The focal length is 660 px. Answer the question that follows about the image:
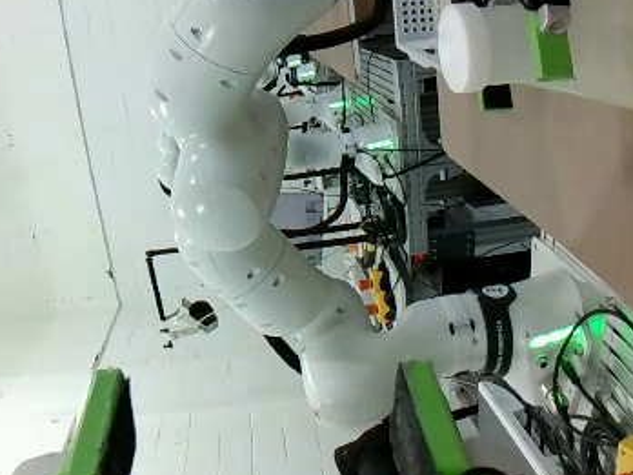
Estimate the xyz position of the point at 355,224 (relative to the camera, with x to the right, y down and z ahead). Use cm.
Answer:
(14.9, -4.8, 248.8)

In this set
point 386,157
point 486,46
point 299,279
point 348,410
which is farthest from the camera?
point 386,157

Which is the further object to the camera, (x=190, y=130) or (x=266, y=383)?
(x=266, y=383)

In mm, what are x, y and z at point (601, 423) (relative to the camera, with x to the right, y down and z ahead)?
(371, 238, 775)

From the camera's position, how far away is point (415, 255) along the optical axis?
6.749ft

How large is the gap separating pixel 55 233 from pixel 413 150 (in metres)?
3.530

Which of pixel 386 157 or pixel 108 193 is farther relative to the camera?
pixel 108 193

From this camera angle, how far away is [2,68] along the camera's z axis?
411.3 centimetres

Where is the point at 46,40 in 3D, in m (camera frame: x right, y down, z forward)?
(-1.835, -1.356, 4.115)

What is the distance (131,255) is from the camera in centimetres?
467.3

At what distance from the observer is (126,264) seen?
471.1 cm

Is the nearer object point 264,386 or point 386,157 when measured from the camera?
point 386,157

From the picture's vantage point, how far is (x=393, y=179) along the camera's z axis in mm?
2012

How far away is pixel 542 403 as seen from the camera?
0.899m

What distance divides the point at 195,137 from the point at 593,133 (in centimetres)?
35.6

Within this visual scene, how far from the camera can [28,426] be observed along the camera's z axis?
11.206 feet

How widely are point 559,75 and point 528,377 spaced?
624mm

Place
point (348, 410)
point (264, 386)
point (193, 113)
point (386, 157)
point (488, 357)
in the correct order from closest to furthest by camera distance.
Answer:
point (193, 113), point (348, 410), point (488, 357), point (386, 157), point (264, 386)

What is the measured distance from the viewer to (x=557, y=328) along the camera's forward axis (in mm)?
845

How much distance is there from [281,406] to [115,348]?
1361 millimetres

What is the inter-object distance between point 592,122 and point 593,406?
16.65 inches

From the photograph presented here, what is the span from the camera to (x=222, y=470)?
309.8cm

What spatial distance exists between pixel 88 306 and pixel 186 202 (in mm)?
4589
